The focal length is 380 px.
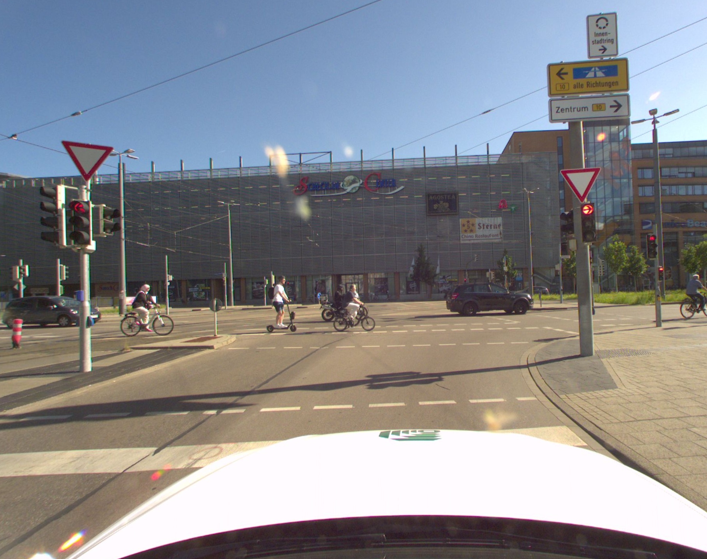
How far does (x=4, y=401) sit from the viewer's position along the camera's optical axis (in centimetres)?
597

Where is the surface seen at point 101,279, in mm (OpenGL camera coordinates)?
(-42996, -21, -72182)

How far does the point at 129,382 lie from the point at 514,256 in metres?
60.5

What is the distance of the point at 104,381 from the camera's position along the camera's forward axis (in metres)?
6.91

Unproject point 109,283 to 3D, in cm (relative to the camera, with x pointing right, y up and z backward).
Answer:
(-4217, -80, -7274)

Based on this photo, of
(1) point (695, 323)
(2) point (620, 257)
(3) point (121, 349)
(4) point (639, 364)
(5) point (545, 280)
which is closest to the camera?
(4) point (639, 364)

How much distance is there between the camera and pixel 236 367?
7762 millimetres

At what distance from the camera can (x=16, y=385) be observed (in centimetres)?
691

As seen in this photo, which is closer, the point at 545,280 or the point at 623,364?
the point at 623,364

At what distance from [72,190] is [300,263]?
58.0 meters

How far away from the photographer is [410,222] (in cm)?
6220

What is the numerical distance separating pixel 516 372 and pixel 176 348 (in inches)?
333

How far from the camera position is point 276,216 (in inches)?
2624

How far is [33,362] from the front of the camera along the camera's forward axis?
9.11 meters

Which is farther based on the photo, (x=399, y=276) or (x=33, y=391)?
(x=399, y=276)

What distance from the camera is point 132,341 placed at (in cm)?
1285

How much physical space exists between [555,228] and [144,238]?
70.3 metres

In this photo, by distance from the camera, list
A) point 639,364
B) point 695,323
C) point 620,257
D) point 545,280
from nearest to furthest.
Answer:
point 639,364
point 695,323
point 620,257
point 545,280

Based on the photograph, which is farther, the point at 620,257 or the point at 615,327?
the point at 620,257

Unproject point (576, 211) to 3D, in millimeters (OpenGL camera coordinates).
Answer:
(39882, 12071, -62336)

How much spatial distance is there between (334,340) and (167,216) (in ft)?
222

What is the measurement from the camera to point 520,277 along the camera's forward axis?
59.0m

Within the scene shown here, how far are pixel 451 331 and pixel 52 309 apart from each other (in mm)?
19146
